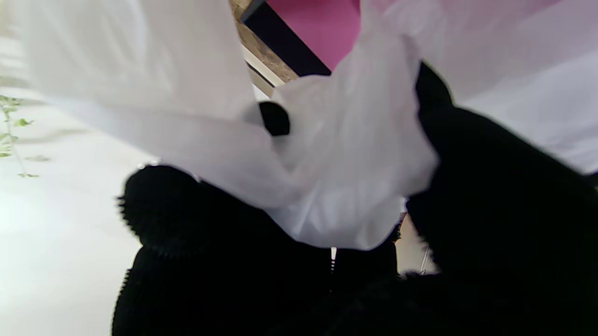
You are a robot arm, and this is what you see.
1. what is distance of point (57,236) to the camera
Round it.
31 centimetres.
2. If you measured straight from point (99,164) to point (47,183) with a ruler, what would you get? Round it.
My estimate is 6 centimetres.
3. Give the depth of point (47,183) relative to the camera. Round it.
Roughly 29 centimetres.
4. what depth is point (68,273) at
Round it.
Approximately 31 centimetres.
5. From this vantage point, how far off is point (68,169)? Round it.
Somewhere near 30 centimetres.
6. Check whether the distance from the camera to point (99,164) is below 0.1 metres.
no
